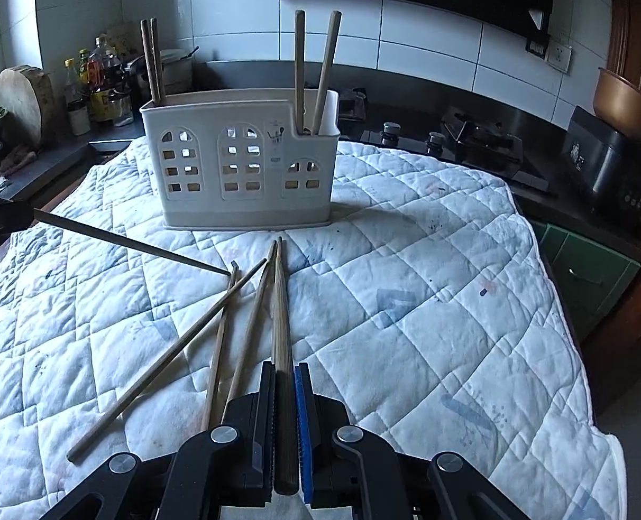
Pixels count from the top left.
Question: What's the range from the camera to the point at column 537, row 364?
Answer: About 25 centimetres

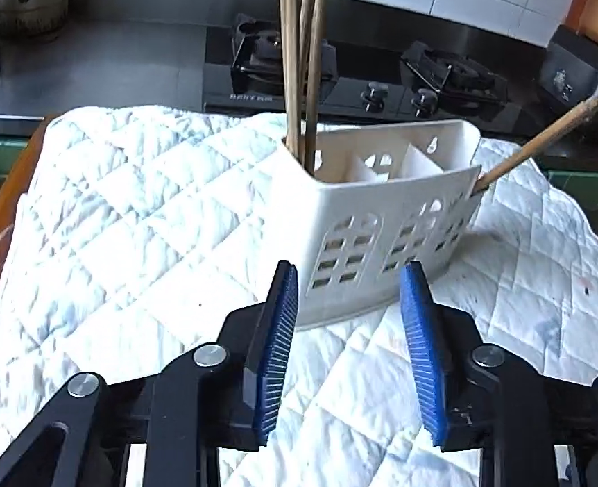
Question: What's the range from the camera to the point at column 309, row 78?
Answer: About 24 centimetres

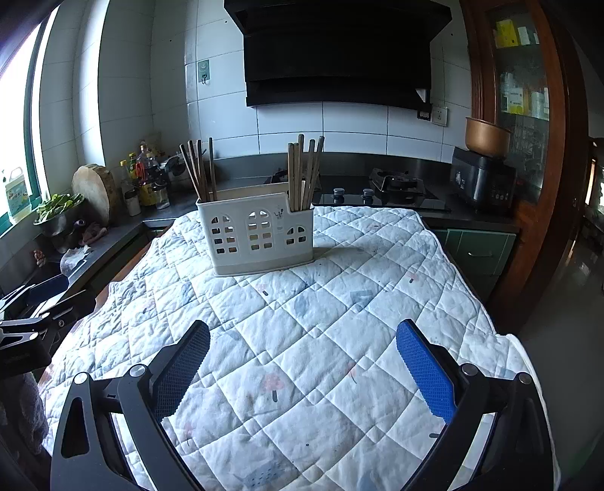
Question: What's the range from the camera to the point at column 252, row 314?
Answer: About 34 centimetres

